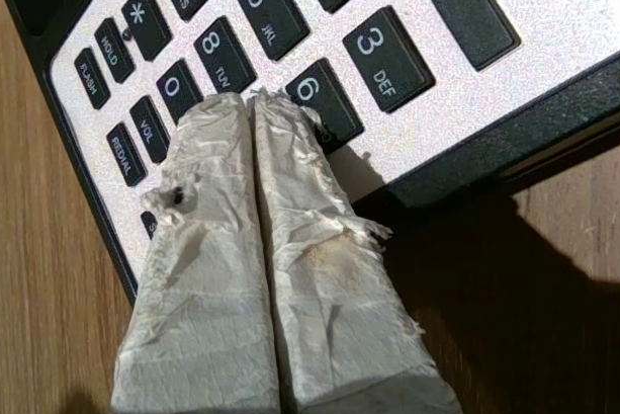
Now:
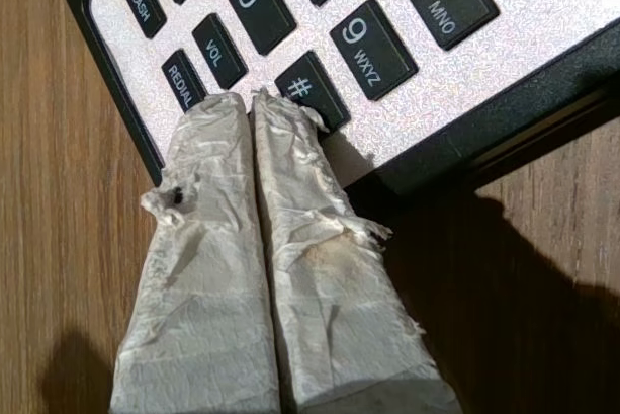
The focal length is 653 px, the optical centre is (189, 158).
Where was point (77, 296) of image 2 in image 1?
[79, 359]
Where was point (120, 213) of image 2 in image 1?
[116, 282]
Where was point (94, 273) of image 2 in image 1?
[94, 339]
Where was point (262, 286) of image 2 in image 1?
on the gripper
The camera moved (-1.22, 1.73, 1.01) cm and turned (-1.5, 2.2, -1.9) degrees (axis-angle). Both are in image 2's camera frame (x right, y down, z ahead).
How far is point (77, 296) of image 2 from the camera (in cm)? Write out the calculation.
Match in image 1: (79, 359)
Lens distortion: small
Corrected for the turn = (79, 359) rotated by (1.5, -2.2, 1.9) degrees = (48, 338)
Shift in y = 338 - 296 = 42 px
Pixels from centre = 338 - 158 = 180 px
Depth = (focal length · move down - pixels from centre · move ahead) / shift = (653 · 1.73 - 180 · 1.01) / 42 = (1129.69 - 181.8) / 42 = 947.89 / 42 = 22.6 cm
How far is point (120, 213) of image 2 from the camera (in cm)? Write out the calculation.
Match in image 1: (116, 282)
Lens distortion: small
Corrected for the turn = (116, 282) rotated by (1.5, -2.2, 1.9) degrees = (87, 262)
Shift in y = 262 - 213 = 49 px
Pixels from centre = 262 - 158 = 104 px
Depth = (focal length · move down - pixels from centre · move ahead) / shift = (653 · 1.73 - 104 · 1.01) / 49 = (1129.69 - 105.04) / 49 = 1024.65 / 49 = 20.9 cm
